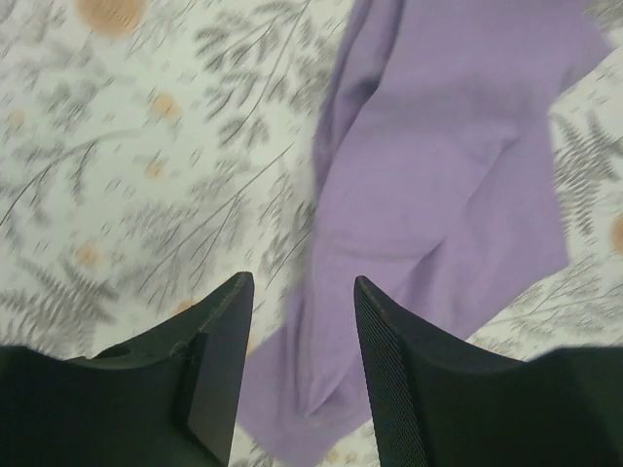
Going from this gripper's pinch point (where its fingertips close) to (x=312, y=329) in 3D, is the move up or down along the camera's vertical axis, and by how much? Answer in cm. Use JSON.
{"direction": "down", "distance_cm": 4.9}

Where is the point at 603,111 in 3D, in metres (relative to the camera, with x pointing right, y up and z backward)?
(0.218, 0.092, -0.275)

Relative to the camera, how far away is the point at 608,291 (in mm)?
307

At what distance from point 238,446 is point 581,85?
1.235 feet

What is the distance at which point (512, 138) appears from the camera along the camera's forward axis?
250 mm

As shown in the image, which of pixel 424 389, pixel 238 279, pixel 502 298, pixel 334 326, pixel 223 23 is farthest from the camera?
pixel 502 298

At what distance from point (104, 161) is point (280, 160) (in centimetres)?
11.7

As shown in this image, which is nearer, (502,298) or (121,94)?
(121,94)

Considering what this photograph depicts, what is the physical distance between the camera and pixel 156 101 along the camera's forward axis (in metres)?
0.247

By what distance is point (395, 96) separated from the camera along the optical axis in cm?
23.6

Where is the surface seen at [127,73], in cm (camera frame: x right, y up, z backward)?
(-11.3, 10.5, -24.2)

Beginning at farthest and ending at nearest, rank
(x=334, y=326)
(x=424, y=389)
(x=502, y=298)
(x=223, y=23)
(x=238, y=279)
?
1. (x=502, y=298)
2. (x=334, y=326)
3. (x=223, y=23)
4. (x=238, y=279)
5. (x=424, y=389)

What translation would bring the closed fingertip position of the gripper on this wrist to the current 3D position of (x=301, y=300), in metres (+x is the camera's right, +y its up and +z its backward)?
(-0.001, -0.029, -0.135)

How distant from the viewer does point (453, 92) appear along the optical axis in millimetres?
237

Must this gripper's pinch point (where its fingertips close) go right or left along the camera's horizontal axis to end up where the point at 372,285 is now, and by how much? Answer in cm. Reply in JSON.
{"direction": "right", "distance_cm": 2.4}

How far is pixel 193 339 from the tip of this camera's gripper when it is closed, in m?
0.069

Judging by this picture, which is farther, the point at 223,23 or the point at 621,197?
the point at 621,197

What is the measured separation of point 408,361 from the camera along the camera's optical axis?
7.2cm

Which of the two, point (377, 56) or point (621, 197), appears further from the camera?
point (621, 197)

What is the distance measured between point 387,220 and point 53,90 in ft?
0.751

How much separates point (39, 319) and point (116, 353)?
0.822ft

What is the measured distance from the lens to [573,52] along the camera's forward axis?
9.92 inches

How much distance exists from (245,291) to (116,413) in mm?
85

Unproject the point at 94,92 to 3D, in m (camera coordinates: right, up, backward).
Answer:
(-0.134, 0.092, -0.242)

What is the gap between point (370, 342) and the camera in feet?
0.362

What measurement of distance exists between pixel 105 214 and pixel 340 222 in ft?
0.522

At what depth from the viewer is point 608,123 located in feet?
0.910
